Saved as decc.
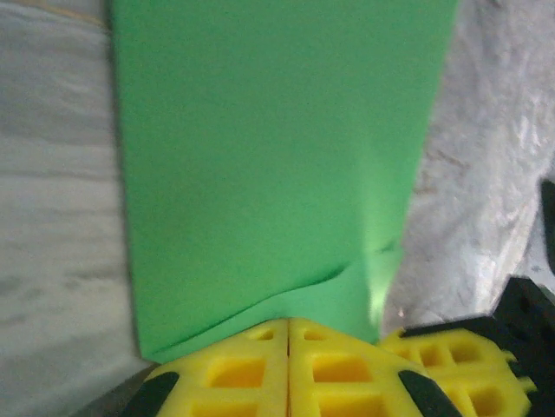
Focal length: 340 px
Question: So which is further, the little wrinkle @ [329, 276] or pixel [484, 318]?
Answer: Pixel [484, 318]

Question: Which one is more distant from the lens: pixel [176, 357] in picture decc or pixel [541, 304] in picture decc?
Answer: Pixel [541, 304] in picture decc

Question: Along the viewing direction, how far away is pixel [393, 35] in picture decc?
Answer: 4.0 inches

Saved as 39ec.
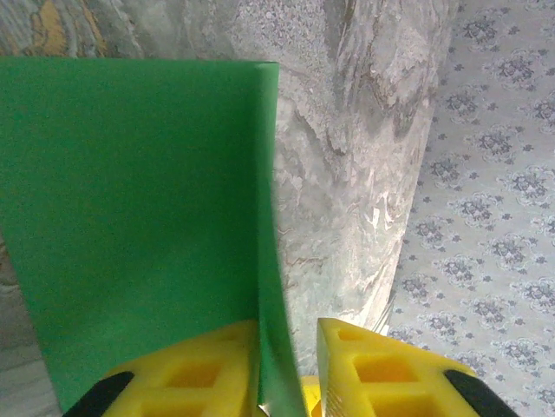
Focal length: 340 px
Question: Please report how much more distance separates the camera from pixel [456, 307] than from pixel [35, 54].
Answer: 22.4 inches

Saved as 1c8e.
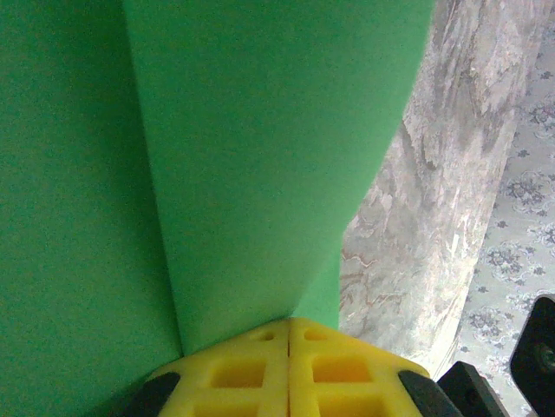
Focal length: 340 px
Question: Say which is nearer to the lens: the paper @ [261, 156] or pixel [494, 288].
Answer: The paper @ [261, 156]

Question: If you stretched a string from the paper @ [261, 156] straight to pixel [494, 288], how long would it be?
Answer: 25.2 inches

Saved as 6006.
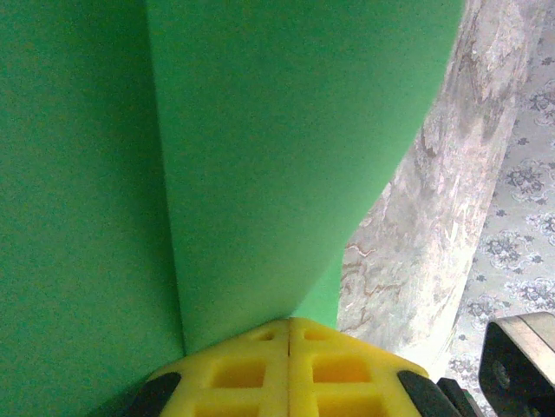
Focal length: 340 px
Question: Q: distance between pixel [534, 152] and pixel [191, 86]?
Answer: 24.3 inches

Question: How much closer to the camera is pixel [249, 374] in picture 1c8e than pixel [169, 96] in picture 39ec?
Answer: 0.8 inches

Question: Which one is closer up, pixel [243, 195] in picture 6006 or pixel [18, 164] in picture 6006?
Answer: Pixel [18, 164] in picture 6006

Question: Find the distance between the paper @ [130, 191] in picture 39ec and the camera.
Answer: 3.5 inches

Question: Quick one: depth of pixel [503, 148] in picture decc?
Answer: 9.3 inches

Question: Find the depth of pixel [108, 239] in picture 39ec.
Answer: 3.5 inches

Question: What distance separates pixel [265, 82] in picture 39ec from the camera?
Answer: 5.0 inches

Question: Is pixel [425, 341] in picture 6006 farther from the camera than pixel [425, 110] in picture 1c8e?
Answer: Yep

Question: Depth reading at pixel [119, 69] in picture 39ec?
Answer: 3.1 inches

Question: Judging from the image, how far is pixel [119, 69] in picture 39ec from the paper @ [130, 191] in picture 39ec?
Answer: 1.2 inches

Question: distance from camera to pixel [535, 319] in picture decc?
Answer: 5.3 inches

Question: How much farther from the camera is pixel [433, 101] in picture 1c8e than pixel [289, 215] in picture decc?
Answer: 2.7 inches

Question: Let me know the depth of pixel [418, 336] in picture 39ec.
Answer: 26.7 inches

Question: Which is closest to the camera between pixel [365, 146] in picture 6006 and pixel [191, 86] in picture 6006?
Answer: Pixel [191, 86] in picture 6006

